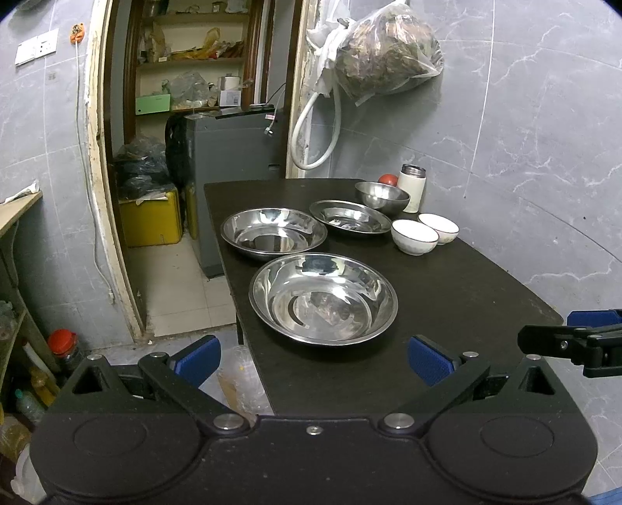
the point at column 290, row 274 or the point at column 335, row 62 in front ... point at column 290, row 274
sensor-to-point at column 405, row 389 distance (centimeters) ... 25.1
distance camera to the point at column 125, row 400 (centimeters) ... 5.7
estimated 3D distance, the point at column 96, row 201 to the point at column 290, row 274 (centimeters) ... 85.5
nearer of the point at column 96, row 201 and the point at column 399, row 92 ... point at column 399, row 92
the point at column 226, row 195 distance to camera (centimeters) ... 64.7
